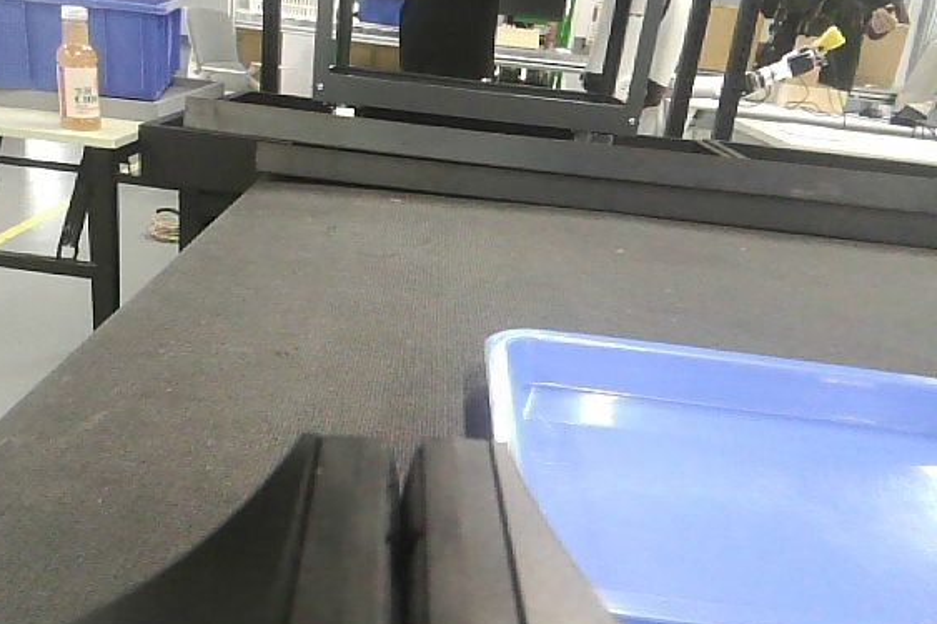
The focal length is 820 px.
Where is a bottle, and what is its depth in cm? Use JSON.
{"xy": [77, 59], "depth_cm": 121.4}
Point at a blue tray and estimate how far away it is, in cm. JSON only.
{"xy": [743, 500], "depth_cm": 42.6}
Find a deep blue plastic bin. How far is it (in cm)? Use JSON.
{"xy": [135, 30], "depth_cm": 137.3}
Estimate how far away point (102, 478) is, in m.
0.385
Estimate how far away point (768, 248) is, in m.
0.958
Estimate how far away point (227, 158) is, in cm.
107.3
